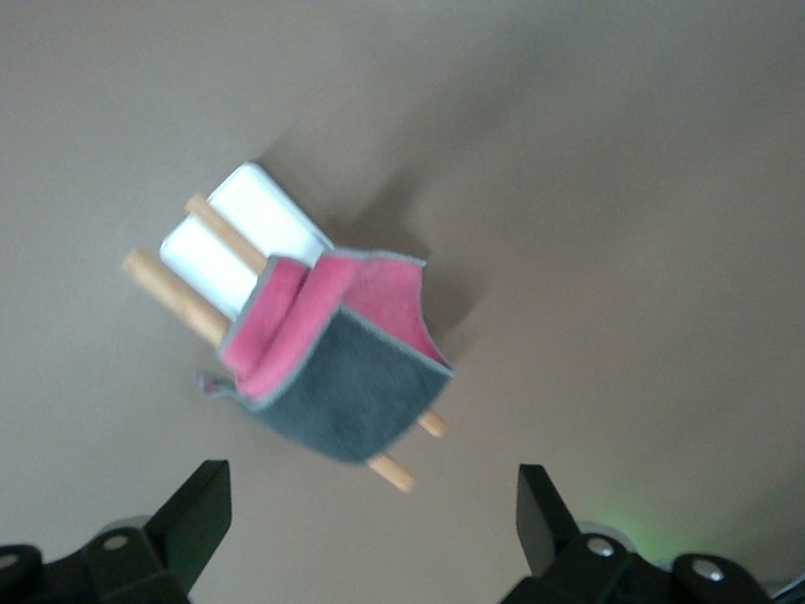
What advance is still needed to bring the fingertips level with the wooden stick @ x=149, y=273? 12.0 centimeters
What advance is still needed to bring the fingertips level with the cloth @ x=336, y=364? 16.0 centimeters
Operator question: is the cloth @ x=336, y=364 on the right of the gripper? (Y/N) N
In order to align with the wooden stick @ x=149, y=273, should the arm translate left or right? left
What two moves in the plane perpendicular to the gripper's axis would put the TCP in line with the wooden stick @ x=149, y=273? left by 13.7 centimeters and up by 7.1 centimeters
